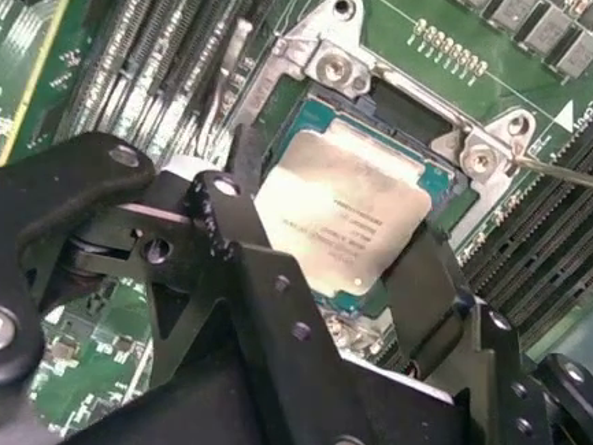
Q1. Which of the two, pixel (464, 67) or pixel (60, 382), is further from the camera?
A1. It's pixel (60, 382).

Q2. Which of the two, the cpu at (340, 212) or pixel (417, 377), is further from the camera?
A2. It's the cpu at (340, 212).

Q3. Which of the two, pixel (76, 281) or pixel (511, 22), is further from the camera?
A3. It's pixel (511, 22).

